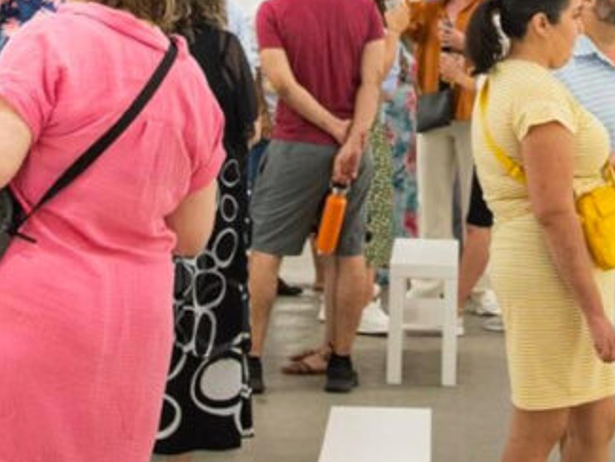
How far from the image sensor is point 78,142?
10.5 ft

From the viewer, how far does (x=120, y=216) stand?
10.7 feet

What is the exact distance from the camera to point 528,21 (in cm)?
440

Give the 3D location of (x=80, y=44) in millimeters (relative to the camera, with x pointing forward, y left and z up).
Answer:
(3210, 332, 272)

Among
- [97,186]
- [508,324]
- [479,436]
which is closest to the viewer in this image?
[97,186]

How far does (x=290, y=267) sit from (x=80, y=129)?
816 cm

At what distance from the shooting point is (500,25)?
177 inches

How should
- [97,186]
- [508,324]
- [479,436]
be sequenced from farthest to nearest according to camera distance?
[479,436] > [508,324] > [97,186]

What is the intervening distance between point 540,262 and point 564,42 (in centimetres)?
45

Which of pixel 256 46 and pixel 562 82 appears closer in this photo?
pixel 562 82

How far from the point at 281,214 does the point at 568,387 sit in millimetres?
3025

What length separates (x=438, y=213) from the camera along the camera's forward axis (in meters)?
9.34

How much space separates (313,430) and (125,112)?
3781mm

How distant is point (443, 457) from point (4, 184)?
3.56 m

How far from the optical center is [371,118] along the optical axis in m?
7.28

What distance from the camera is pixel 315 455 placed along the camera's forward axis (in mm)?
6492

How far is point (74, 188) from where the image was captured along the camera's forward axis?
322 cm

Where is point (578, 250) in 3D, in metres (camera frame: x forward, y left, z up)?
(4.36, -0.54, -0.04)

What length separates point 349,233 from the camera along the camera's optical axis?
7.57m

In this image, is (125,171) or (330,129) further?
(330,129)

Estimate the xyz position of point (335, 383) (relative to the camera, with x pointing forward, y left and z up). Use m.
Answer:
(7.64, -0.10, -0.54)

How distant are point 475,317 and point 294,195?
2295 millimetres

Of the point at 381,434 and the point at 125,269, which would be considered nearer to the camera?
the point at 125,269
